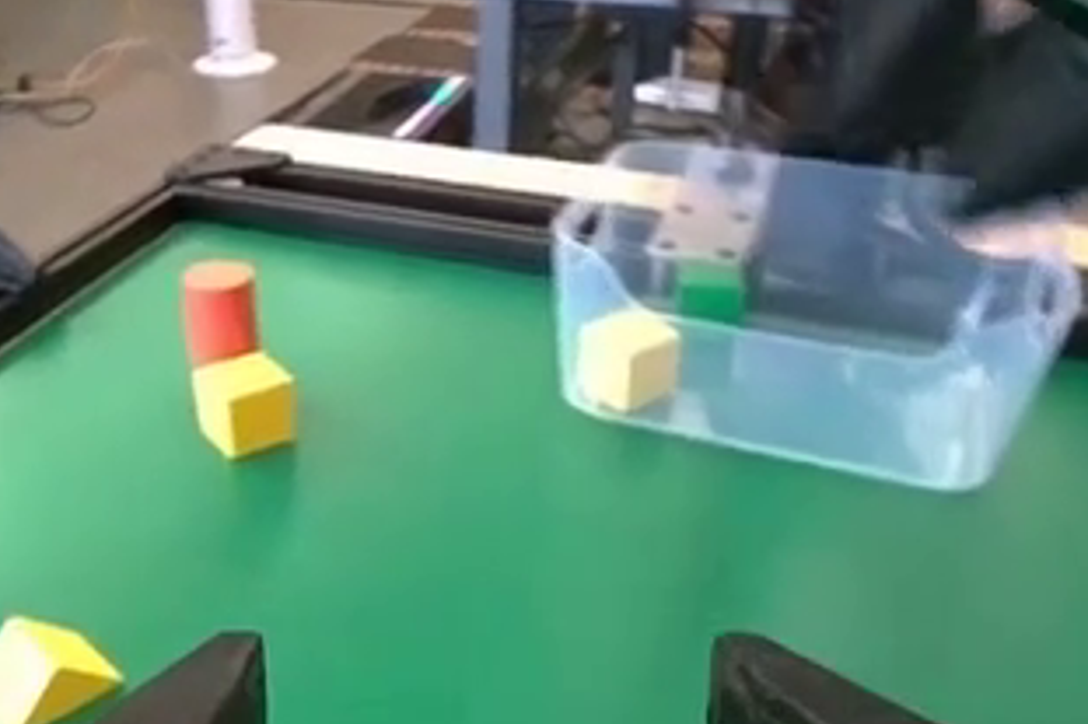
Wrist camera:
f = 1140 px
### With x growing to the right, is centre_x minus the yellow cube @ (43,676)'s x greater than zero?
yes

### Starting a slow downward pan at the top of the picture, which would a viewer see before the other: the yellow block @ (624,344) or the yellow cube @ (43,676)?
the yellow block

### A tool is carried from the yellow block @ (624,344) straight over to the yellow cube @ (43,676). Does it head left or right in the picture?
left

